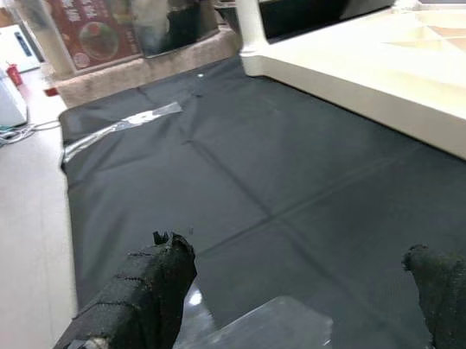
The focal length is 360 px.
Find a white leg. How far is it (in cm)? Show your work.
Pixel: (252, 30)
Opposite edges: (242, 38), (265, 36)
Size in the image = sqrt((265 - 242)**2 + (38 - 36)**2) = 23 px
Real size ~ 3.7 cm
Depth = focal length * real size / size in the image = 360 * 3.7 / 23 = 57.9 cm
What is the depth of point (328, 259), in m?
0.22
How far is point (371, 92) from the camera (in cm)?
36.7
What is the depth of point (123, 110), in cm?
54.9
